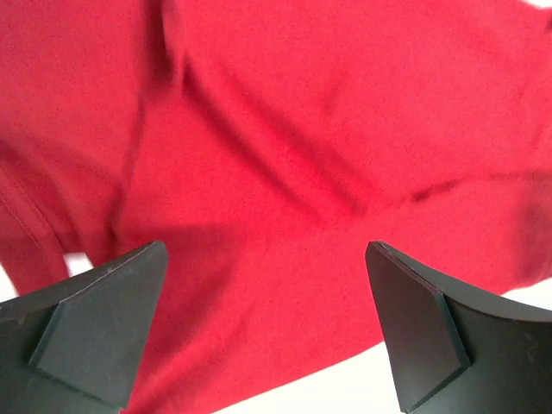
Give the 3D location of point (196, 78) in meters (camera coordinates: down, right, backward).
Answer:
(-0.078, -0.048, -0.196)

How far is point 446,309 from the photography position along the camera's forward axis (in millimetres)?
80

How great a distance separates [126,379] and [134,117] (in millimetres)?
130

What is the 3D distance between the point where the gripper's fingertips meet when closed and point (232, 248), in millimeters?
70

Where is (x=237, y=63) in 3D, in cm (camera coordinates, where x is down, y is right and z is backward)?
(-9.2, -2.5, -20.7)

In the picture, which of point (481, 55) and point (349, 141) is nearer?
point (349, 141)

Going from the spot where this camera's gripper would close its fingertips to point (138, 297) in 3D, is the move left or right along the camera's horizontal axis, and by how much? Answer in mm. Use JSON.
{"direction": "left", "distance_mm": 45}

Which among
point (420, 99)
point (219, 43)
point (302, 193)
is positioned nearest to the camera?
point (219, 43)

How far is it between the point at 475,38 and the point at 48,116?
35.9 cm

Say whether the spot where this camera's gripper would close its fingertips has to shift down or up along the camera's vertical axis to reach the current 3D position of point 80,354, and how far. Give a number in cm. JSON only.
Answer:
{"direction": "down", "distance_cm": 2.1}

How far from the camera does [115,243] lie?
0.182m

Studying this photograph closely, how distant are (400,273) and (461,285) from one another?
1.9 cm

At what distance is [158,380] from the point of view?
199mm

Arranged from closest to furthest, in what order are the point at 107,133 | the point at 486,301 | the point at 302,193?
the point at 486,301 < the point at 107,133 < the point at 302,193

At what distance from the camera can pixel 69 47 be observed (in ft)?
0.539

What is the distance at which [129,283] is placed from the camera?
0.116 metres

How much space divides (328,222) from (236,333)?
0.101m

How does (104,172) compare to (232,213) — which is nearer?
(104,172)

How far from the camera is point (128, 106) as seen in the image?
0.180m

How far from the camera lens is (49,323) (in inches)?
2.98

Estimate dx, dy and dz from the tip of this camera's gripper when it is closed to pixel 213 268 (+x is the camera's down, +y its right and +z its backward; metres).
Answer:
(0.019, -0.035, -0.061)

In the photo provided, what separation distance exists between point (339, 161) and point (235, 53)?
104 millimetres

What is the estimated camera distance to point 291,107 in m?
0.228

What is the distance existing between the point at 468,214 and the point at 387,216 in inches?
4.49

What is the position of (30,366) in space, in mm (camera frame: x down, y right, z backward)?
(32, -52, -70)

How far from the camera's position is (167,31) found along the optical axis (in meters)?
0.186
